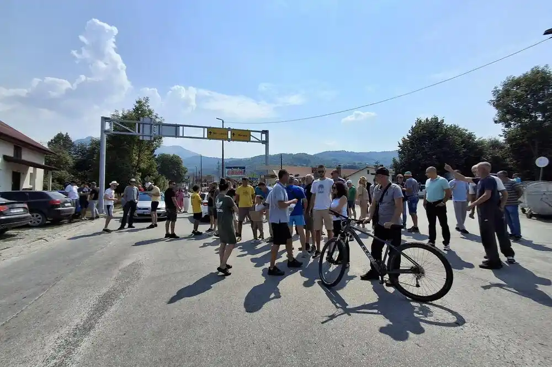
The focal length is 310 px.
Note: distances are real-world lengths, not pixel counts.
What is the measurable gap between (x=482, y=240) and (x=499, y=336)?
9.88ft

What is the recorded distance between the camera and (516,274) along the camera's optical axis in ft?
17.5

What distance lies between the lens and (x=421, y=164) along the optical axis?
43406 millimetres

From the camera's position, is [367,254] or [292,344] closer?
[292,344]

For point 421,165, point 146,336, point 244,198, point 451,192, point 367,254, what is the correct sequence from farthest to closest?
point 421,165 → point 244,198 → point 451,192 → point 367,254 → point 146,336

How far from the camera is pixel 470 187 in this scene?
7.78 m

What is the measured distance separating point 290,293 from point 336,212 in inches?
70.1

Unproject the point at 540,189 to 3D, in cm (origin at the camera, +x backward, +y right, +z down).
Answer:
(-1215, 1025, 25)

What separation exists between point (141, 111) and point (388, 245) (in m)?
41.6

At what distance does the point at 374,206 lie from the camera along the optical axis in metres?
5.27

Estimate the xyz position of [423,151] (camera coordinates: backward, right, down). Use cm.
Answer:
(-4397, 2074, -454)

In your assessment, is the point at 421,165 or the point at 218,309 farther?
the point at 421,165

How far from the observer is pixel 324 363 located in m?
2.84

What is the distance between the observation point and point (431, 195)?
24.0 ft

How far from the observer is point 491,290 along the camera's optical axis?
4656mm

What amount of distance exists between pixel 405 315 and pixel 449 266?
0.92 m

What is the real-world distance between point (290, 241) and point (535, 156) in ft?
151

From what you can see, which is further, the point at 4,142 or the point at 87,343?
the point at 4,142

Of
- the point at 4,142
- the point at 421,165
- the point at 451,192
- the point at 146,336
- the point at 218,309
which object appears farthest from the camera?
the point at 421,165

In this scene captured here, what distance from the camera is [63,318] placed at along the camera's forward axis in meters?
3.94

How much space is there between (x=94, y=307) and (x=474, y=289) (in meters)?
5.49

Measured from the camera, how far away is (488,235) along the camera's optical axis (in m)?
5.71

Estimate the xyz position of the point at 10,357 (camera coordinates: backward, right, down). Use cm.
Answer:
(-305, -259, 170)
